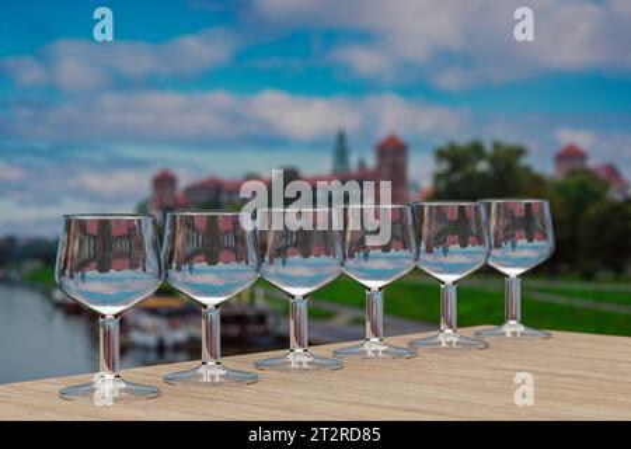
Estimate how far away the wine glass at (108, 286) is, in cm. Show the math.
Endpoints: (107, 213), (107, 405)
Real span ≈ 14.1 cm
Span in pixels = 405 - 213 = 192 px
Focal length ≈ 1460 px
Depth = focal length · real span / span in pixels = 1460 · 14.1 / 192 = 107.2 cm
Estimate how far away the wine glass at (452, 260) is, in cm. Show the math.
Endpoints: (452, 200), (448, 348)
Real span ≈ 13.4 cm
Span in pixels = √((452 - 448)² + (348 - 200)²) = 148 px
Depth = focal length · real span / span in pixels = 1460 · 13.4 / 148 = 132.2 cm
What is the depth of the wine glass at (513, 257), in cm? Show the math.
Endpoints: (518, 199), (512, 338)
Real span ≈ 13.5 cm
Span in pixels = √((518 - 512)² + (338 - 199)²) = 139 px
Depth = focal length · real span / span in pixels = 1460 · 13.5 / 139 = 141.8 cm
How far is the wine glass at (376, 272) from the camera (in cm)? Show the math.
Endpoints: (377, 205), (374, 357)
Real span ≈ 13.0 cm
Span in pixels = √((377 - 374)² + (357 - 205)²) = 152 px
Depth = focal length · real span / span in pixels = 1460 · 13.0 / 152 = 124.9 cm
